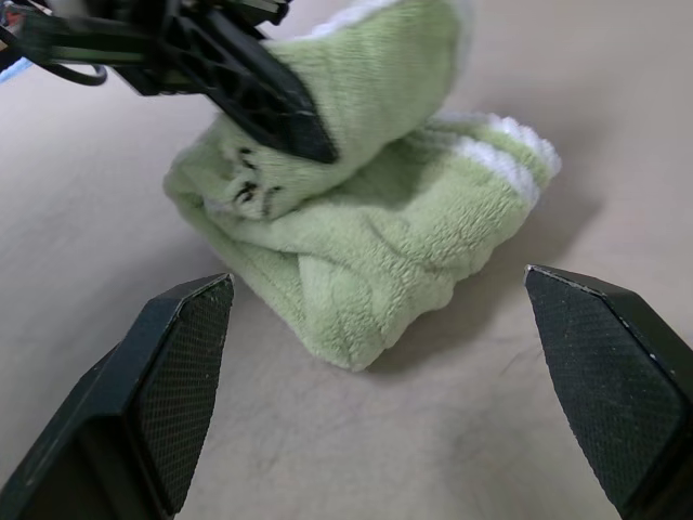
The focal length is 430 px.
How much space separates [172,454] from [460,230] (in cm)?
11.4

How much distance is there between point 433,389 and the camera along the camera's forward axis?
149mm

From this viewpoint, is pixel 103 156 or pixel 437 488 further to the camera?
pixel 103 156

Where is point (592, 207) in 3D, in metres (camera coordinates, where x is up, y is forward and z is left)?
(0.021, 0.173, -0.103)

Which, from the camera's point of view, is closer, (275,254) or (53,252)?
(275,254)

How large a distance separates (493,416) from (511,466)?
1.6 centimetres

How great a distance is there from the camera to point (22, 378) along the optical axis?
209 mm

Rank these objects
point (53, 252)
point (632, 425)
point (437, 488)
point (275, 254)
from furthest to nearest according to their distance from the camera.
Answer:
point (53, 252)
point (275, 254)
point (437, 488)
point (632, 425)

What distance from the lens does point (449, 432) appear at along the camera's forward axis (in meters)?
0.140

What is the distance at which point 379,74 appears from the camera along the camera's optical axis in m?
0.147

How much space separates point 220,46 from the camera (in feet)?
0.454

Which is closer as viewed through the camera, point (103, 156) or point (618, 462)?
point (618, 462)

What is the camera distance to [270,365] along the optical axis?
0.173m

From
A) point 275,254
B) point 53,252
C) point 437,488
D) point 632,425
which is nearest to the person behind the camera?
point 632,425

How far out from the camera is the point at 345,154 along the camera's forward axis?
156 mm

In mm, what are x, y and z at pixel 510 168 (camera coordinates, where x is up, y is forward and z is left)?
(34, 158, -63)

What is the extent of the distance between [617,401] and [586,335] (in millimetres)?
13

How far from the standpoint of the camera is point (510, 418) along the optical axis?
0.448 ft

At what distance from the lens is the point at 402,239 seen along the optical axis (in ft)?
0.490

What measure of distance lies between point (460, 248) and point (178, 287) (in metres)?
0.099

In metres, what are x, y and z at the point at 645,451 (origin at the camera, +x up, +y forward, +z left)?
(-0.029, 0.063, -0.046)

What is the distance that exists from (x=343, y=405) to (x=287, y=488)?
3.3cm

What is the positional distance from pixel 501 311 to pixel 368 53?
0.102m
